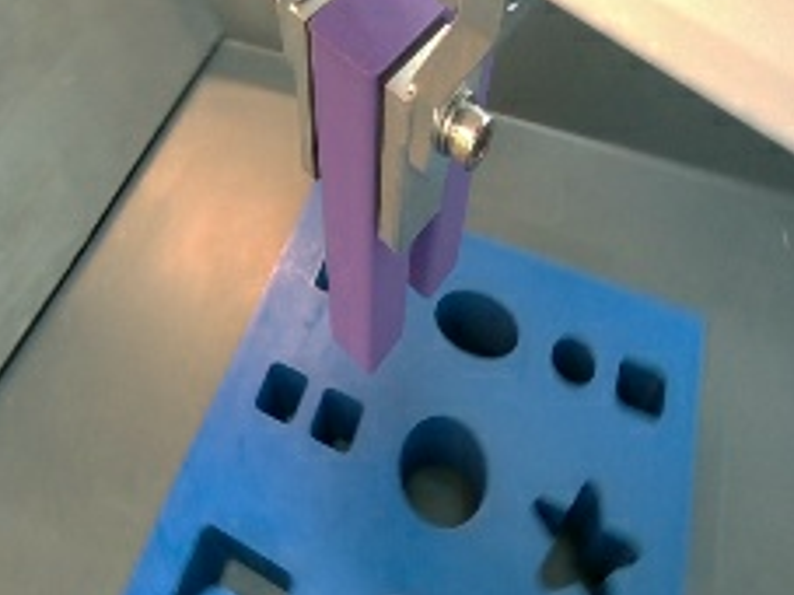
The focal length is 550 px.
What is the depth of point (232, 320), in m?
0.371
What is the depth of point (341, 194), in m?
0.146
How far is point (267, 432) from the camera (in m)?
0.279
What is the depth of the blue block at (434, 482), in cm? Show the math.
True span ≈ 23.7 cm
Edge pixels: (186, 464), (688, 501)
Apparent span = √((688 − 186)² + (501 − 464)²) = 503 px
Distance from the camera = focal length × true span ÷ apparent span = 550 × 23.7 ÷ 503 = 25.9 cm
